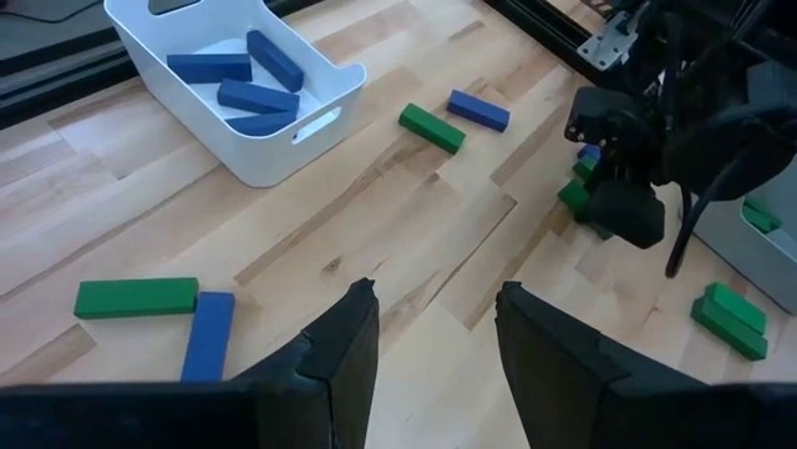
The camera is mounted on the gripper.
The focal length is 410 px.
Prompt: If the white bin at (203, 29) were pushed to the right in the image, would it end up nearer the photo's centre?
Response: yes

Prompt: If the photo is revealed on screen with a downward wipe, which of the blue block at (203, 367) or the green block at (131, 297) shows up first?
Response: the green block

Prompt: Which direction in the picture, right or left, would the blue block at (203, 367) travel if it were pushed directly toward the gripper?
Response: right

